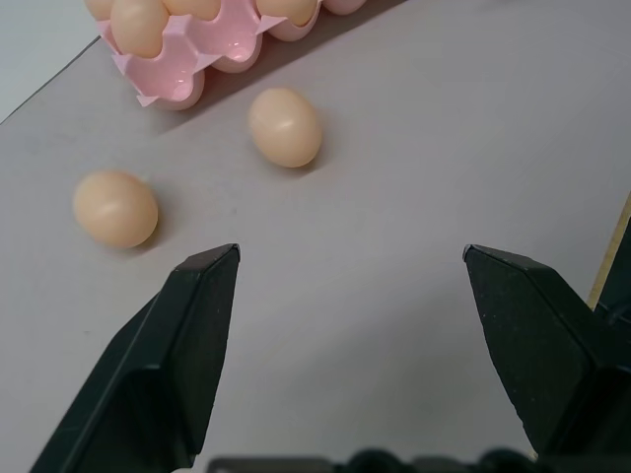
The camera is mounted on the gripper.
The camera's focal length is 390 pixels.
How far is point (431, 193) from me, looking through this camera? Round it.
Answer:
Along the camera's viewing axis, point (431, 193) is 20 cm out.
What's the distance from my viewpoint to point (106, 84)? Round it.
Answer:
Relative to the camera, point (106, 84) sits at a depth of 28 cm.
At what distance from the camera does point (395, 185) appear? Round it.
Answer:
Point (395, 185) sits 21 cm from the camera.
